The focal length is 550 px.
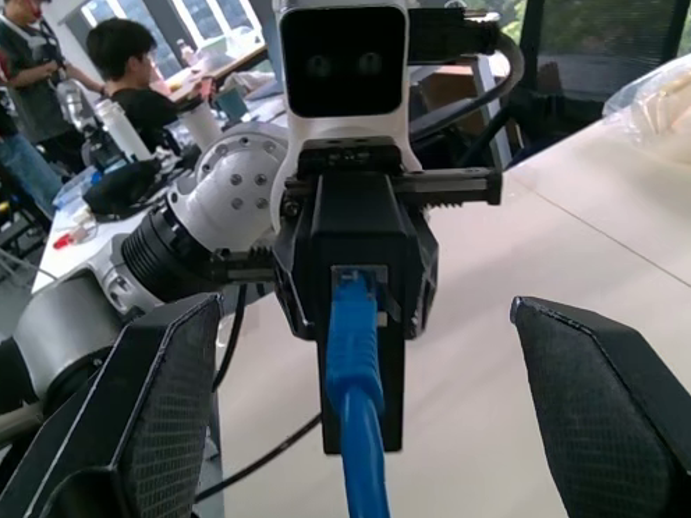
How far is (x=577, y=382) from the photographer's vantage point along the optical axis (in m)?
0.08

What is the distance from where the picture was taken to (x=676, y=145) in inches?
22.63

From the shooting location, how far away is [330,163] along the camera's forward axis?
0.19 m

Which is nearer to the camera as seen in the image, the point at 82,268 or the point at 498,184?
the point at 498,184

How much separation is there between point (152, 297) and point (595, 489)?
0.845ft

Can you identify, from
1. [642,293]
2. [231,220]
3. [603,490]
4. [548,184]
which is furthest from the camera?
[548,184]

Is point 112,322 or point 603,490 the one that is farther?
point 112,322

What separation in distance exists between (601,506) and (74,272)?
0.30 meters

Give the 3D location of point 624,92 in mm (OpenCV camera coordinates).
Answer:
(342, -204, 689)

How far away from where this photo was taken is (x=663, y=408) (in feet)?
0.21

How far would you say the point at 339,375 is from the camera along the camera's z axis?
0.296ft

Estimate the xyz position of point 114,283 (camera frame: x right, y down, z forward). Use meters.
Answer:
(-0.123, 0.013, 0.289)

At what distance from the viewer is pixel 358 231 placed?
147mm

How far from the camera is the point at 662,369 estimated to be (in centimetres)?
7.0

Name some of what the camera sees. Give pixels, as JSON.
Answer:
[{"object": "cable", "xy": [351, 351]}]

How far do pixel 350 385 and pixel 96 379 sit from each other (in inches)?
1.55

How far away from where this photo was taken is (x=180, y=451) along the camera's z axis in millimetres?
73

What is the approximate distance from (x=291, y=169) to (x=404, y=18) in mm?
66
